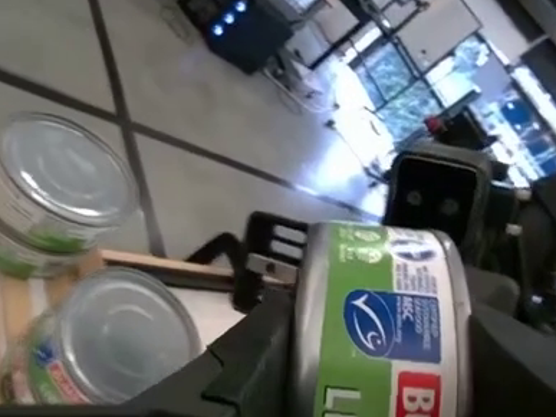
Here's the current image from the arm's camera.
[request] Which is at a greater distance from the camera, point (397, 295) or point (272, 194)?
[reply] Point (272, 194).
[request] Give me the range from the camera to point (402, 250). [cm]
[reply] Approximately 9.7 cm.
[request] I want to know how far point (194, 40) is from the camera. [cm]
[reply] Approximately 344.1 cm.
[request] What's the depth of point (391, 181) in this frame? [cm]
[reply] Approximately 23.5 cm.
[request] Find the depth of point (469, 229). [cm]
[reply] Approximately 21.6 cm.
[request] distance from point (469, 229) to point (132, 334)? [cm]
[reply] Approximately 18.5 cm.
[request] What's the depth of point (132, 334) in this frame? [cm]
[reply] Approximately 25.8 cm.
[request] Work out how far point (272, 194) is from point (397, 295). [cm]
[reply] Approximately 284.0 cm.
